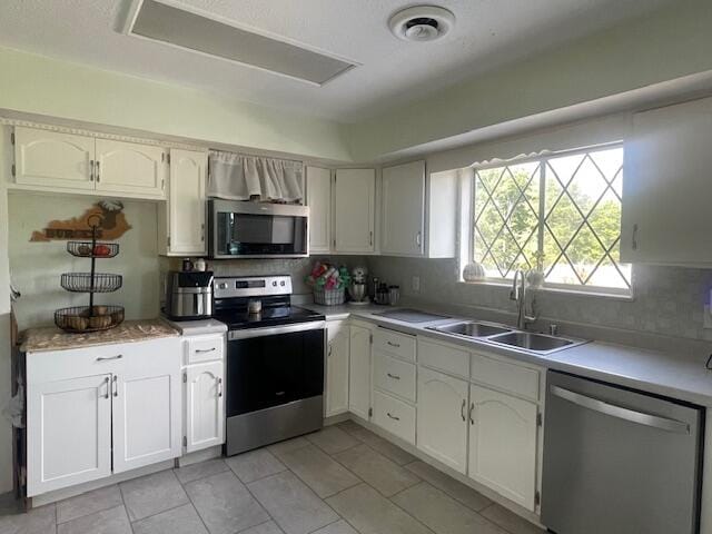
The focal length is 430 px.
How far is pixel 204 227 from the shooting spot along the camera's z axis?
2906mm

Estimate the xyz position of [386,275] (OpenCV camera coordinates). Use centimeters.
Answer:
(27, 7, 386)

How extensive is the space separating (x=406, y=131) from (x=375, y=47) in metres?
0.92

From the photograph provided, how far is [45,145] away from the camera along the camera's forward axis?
2340 millimetres

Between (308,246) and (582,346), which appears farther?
(308,246)

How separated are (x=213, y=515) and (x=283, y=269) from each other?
1886mm

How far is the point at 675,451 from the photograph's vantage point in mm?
1579

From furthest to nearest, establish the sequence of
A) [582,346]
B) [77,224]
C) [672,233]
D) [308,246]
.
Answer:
[308,246] > [77,224] > [582,346] > [672,233]

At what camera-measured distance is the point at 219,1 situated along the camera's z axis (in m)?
1.66

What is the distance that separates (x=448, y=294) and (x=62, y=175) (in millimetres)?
2589

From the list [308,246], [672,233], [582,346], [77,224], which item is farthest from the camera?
[308,246]

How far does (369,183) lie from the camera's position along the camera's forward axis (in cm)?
350

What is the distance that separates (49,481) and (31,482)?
7 cm

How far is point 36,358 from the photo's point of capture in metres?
2.15

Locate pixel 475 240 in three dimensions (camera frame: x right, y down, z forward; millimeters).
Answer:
(896, -196, 3232)

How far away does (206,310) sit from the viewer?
2.88 m

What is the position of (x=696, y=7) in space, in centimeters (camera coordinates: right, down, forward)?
(126, -96, 160)

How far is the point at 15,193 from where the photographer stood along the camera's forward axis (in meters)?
2.53

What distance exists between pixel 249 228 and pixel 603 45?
2257 mm

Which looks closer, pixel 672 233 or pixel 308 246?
pixel 672 233

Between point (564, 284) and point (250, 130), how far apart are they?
7.33 feet

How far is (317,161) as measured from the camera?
337 centimetres

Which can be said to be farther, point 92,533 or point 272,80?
point 272,80
